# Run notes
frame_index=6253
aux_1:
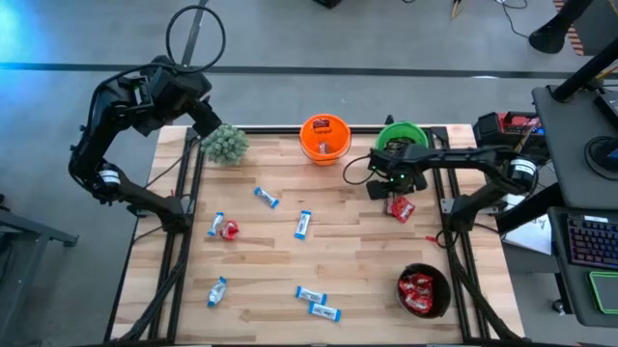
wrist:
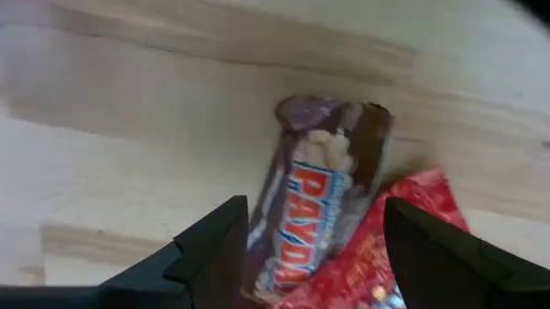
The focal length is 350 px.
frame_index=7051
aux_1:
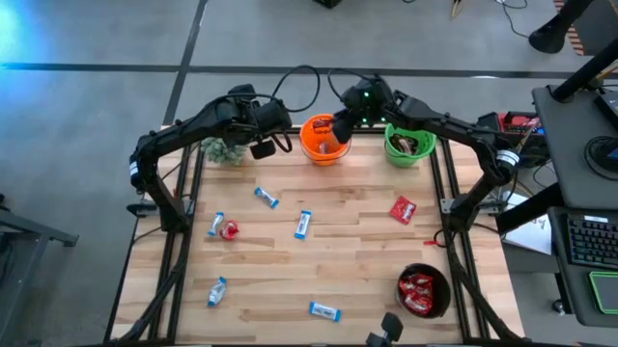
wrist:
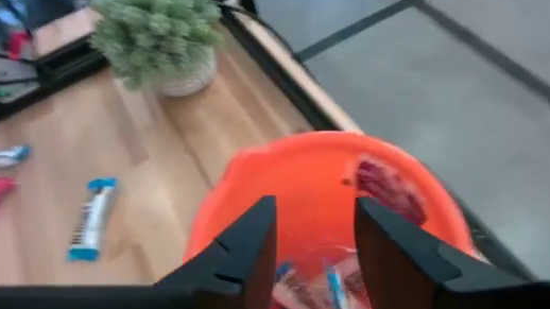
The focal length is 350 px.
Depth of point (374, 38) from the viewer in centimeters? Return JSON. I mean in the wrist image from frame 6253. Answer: {"estimate_cm": 11.6}
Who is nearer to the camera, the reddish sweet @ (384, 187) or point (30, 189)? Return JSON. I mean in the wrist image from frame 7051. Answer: {"estimate": "reddish sweet @ (384, 187)"}
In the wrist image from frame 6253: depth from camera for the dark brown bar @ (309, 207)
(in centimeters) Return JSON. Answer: {"estimate_cm": 11.4}
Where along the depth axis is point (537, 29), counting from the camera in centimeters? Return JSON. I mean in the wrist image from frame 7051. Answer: {"estimate_cm": 151.3}
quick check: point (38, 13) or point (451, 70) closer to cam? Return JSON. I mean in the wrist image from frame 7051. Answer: {"estimate": "point (38, 13)"}
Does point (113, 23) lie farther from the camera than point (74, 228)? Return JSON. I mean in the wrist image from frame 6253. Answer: {"estimate": false}
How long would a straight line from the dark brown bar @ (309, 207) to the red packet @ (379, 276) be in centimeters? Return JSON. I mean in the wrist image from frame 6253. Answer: {"estimate_cm": 5.4}
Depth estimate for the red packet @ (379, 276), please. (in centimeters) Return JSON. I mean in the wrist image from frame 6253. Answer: {"estimate_cm": 14.1}
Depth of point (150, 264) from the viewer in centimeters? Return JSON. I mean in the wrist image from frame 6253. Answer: {"estimate_cm": 6.5}
